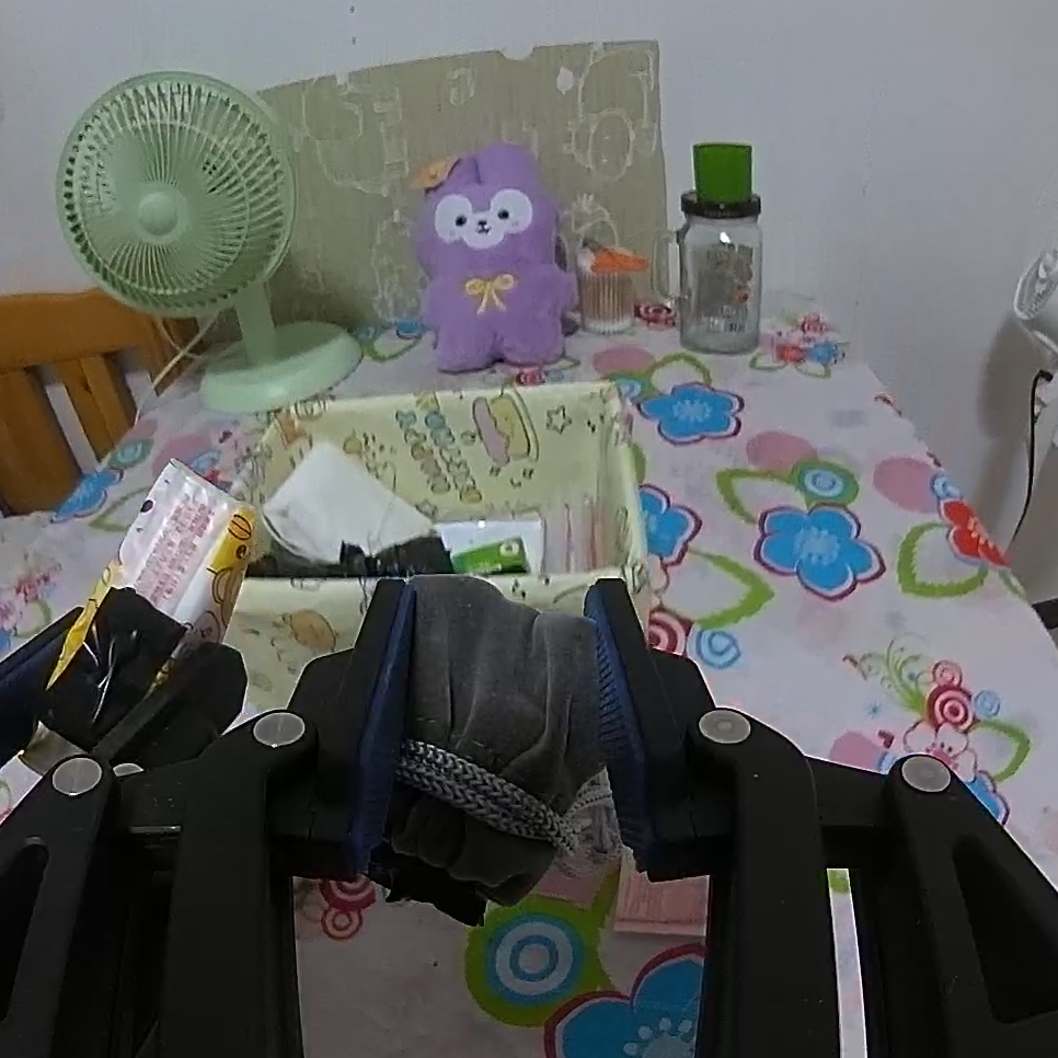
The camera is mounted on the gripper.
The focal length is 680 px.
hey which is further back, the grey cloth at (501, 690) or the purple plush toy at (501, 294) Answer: It would be the purple plush toy.
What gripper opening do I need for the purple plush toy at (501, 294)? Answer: Around 12 centimeters across.
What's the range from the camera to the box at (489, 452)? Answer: I'd estimate 39 centimeters.
